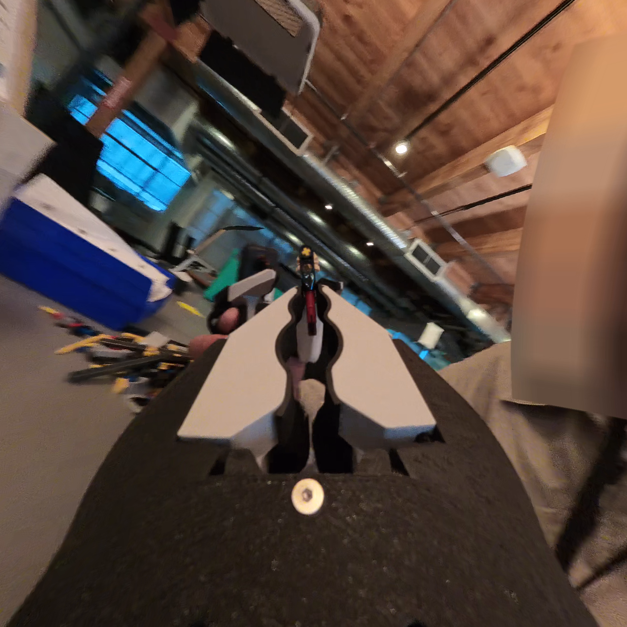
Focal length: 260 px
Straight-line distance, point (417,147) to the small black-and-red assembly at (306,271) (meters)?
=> about 3.862 meters
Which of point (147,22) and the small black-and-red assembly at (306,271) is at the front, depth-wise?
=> the small black-and-red assembly at (306,271)
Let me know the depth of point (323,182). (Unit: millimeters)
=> about 3637 millimeters
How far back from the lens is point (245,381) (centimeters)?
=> about 7.8 centimeters
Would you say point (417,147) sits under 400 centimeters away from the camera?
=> yes
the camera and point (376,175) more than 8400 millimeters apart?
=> no
